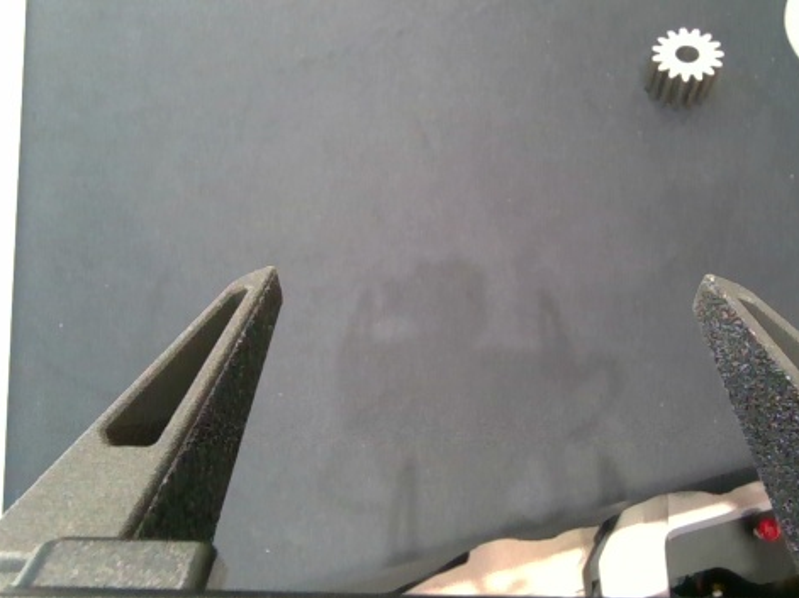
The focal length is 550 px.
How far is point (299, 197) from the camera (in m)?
0.36
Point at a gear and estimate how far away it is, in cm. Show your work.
Location: (686, 58)
Edge pixels: (649, 60), (718, 73)
Size in the image = sqrt((718 - 649)^2 + (73 - 60)^2) = 70 px
True size ≈ 4.1 cm
Depth = focal length * true size / size in the image = 550 * 4.1 / 70 = 32.2 cm
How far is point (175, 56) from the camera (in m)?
0.42
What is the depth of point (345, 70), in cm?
39.7
